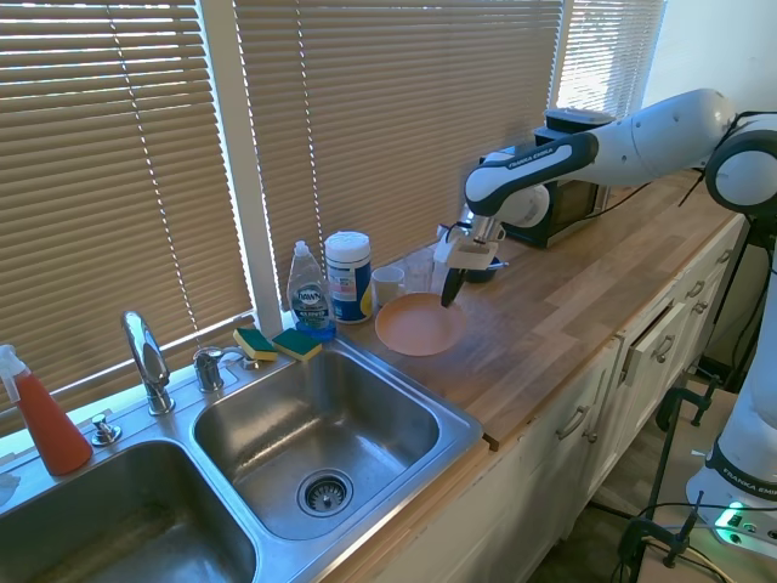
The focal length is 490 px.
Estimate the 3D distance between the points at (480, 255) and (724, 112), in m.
0.516
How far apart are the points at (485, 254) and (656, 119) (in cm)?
45.6
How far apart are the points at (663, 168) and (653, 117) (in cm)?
7.6
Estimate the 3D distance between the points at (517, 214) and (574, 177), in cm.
14.2
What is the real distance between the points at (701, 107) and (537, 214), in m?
0.317
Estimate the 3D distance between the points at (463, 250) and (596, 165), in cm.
32.8
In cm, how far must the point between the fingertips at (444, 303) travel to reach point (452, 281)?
6.0
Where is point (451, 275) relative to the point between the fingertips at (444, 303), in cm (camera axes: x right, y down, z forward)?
0.9, -6.2, -3.3
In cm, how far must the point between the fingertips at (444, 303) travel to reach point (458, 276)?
7.3
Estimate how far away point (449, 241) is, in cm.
97.8
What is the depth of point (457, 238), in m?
0.977
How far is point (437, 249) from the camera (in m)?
0.992
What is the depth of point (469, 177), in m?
0.898
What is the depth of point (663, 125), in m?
0.693
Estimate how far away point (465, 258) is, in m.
1.036
